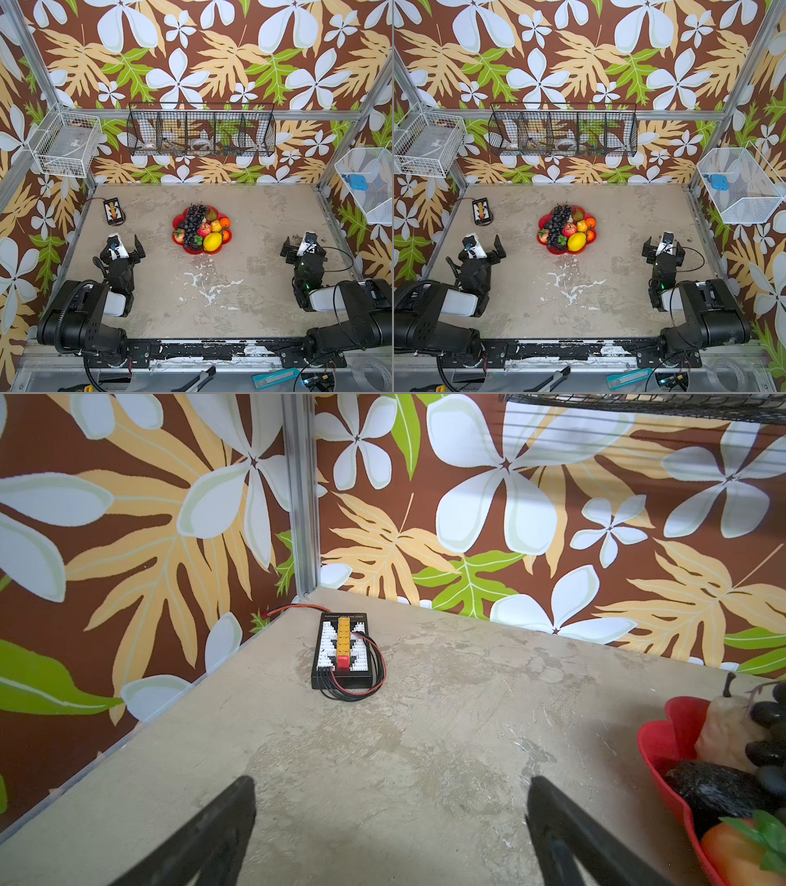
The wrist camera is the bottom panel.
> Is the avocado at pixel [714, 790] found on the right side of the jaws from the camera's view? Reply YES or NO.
YES
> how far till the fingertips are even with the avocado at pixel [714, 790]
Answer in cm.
5.7
